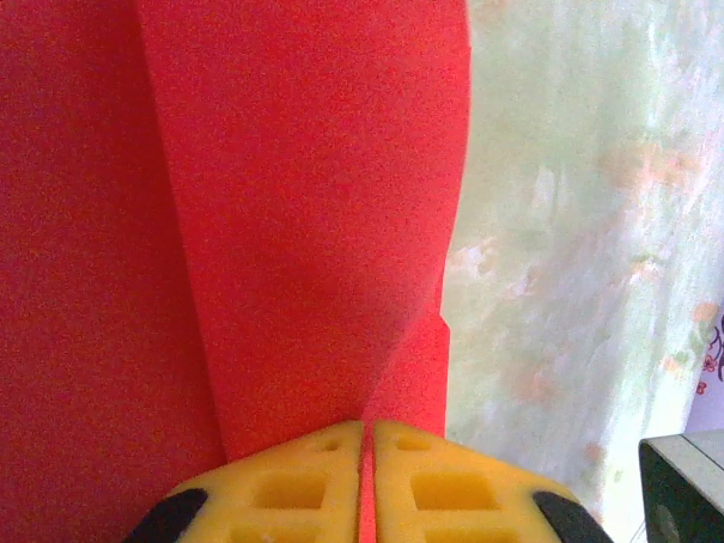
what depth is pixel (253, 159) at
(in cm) 6.3 centimeters
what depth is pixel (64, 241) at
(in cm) 5.1 centimeters
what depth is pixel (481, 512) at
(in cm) 6.0 centimeters
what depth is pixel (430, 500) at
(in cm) 7.2 centimeters
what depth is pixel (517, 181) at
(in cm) 12.1 centimeters
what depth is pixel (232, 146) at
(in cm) 6.1 centimeters
